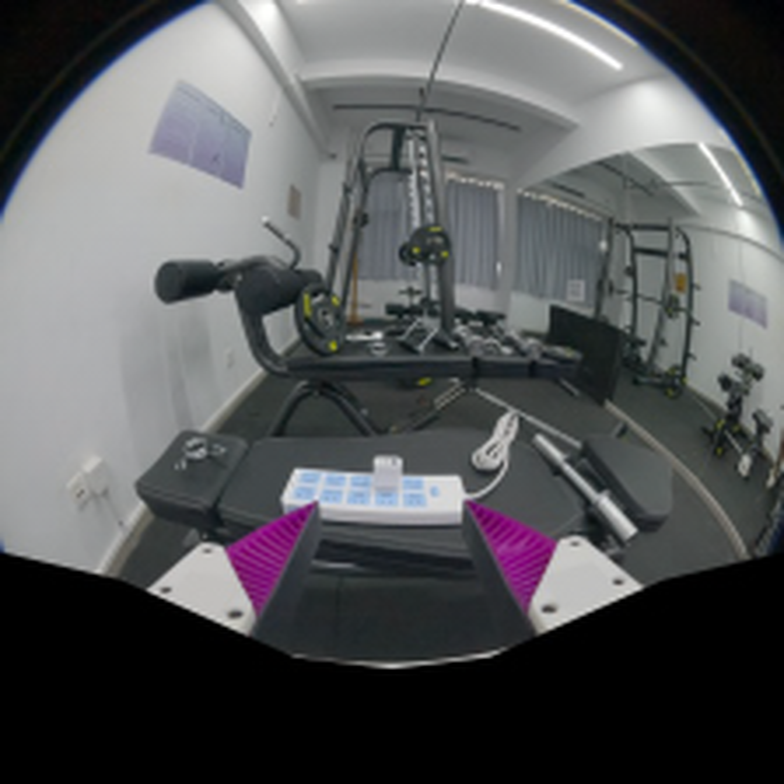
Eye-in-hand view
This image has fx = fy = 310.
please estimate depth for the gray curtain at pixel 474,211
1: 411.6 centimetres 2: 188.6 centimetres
1

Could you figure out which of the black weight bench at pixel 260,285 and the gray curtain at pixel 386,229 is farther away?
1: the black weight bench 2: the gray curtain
2

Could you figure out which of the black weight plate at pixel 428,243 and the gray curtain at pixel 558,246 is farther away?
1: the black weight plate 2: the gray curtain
2

